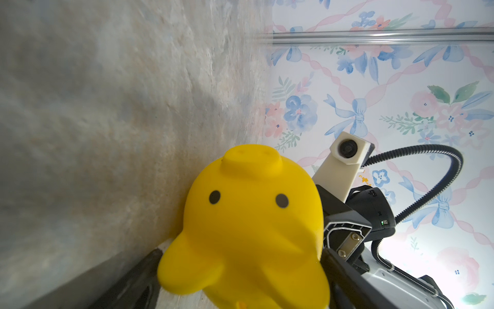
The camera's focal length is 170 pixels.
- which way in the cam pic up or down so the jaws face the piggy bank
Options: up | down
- up
